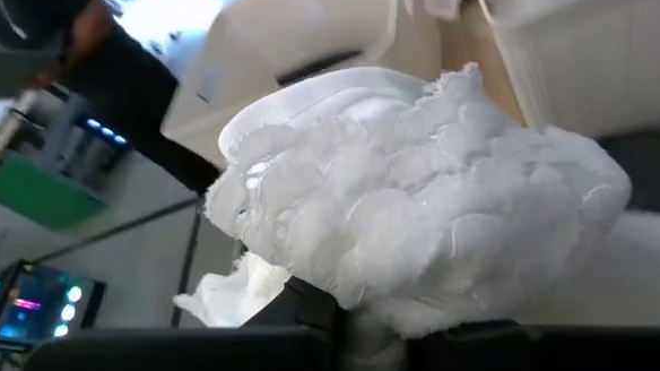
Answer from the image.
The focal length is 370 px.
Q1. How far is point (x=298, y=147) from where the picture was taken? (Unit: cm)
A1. 8.5 cm or so.

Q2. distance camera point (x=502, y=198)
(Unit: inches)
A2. 2.7 in.

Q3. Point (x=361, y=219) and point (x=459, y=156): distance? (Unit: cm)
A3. Somewhere around 2.4 cm.

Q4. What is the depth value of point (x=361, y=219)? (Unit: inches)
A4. Its depth is about 2.8 in.

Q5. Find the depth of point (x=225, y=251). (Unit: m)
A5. Around 2.001 m.

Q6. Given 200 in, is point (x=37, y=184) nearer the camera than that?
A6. Yes.

